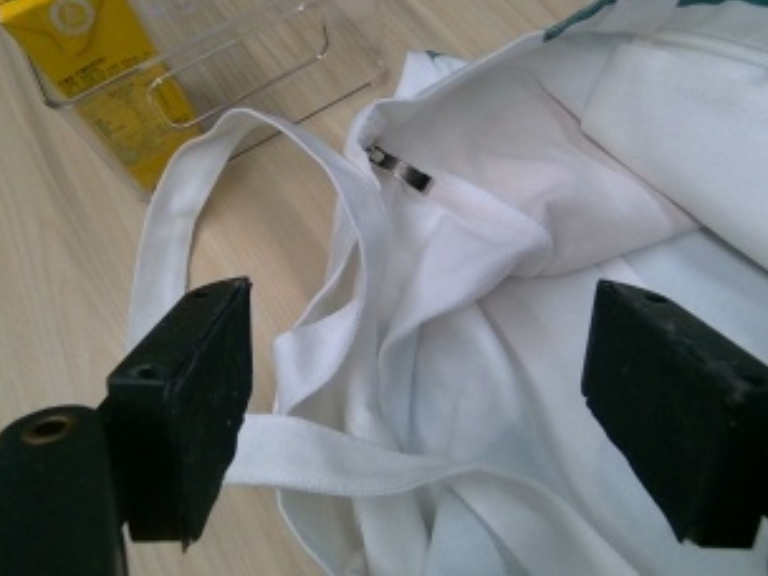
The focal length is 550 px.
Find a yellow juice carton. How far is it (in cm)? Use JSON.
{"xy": [66, 13], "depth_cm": 19.1}
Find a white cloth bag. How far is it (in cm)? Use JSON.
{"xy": [658, 152], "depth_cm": 23.3}
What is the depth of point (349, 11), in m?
0.33
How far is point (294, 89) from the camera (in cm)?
30.6
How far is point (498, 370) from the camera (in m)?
0.21
